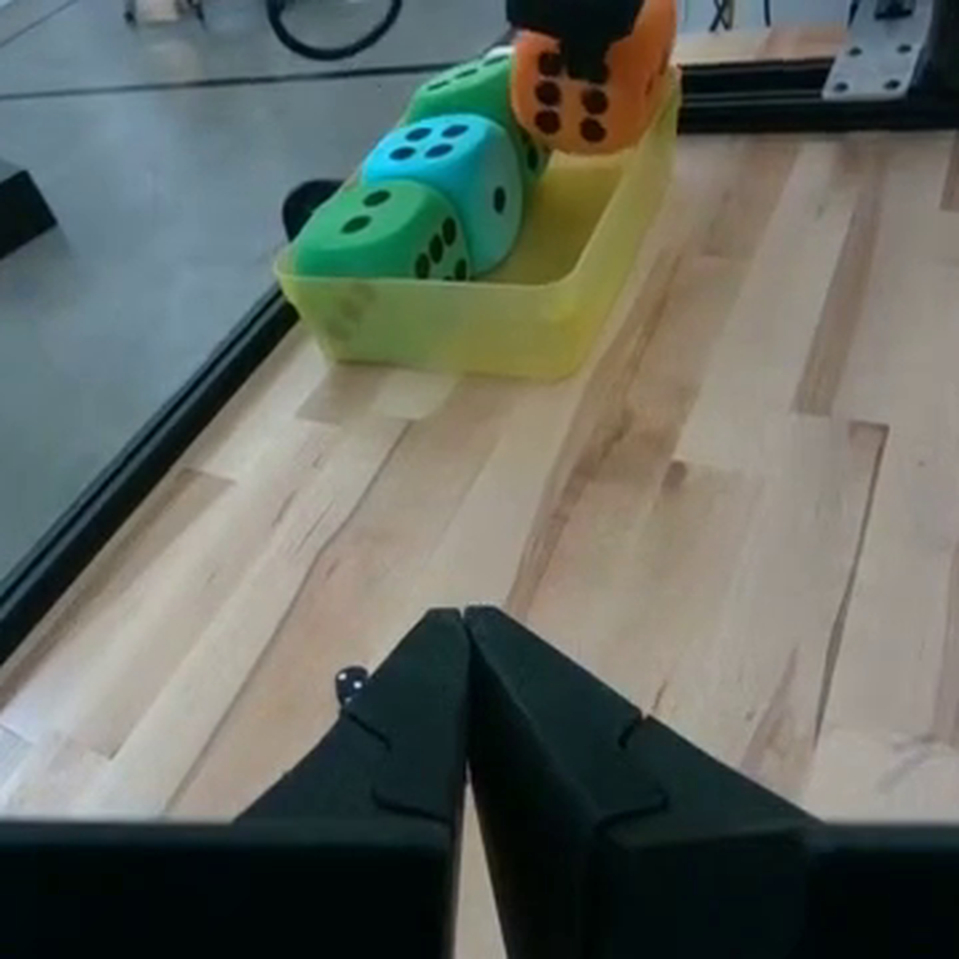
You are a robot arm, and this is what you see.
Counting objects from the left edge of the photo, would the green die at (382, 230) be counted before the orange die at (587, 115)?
yes
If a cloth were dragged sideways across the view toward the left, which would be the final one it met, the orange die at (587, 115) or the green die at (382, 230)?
the green die
